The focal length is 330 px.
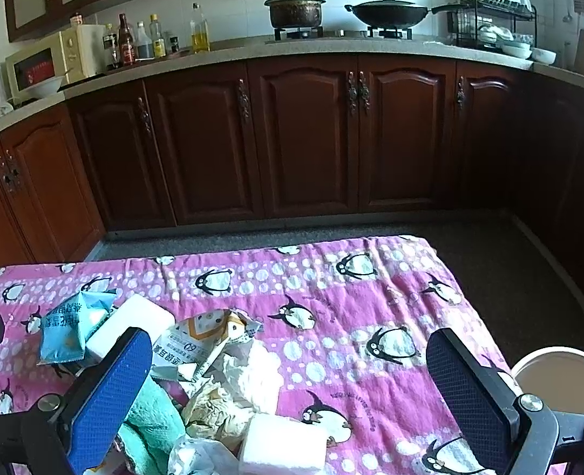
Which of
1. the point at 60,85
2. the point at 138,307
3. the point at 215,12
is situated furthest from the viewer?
the point at 215,12

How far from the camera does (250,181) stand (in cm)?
134.1

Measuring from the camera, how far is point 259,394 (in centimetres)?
27.8

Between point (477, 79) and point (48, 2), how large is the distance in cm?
205.0

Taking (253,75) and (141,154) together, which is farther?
(141,154)

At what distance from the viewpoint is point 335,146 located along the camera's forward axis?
49.81 inches

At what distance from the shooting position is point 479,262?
4.031 ft

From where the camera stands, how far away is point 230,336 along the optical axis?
0.960 ft

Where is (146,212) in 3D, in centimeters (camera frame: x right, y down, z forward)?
(-65.6, -11.3, 140.1)

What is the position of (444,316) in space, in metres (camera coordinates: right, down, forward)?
(0.176, 0.090, 0.350)

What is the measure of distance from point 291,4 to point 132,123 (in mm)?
798

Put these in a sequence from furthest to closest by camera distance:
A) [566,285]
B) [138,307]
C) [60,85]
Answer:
[60,85], [566,285], [138,307]

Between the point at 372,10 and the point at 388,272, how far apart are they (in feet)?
4.089

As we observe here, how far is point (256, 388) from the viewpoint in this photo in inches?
10.99

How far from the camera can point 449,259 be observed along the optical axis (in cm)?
127.0

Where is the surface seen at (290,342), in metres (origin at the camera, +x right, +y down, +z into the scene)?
(-0.001, 0.114, 0.350)

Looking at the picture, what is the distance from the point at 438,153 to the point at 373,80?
418mm

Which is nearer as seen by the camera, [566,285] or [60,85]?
[566,285]

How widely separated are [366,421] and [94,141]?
142.5 cm

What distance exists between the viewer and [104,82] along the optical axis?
1069 mm

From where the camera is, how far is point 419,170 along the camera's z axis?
1.326 m

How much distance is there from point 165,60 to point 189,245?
78.1cm
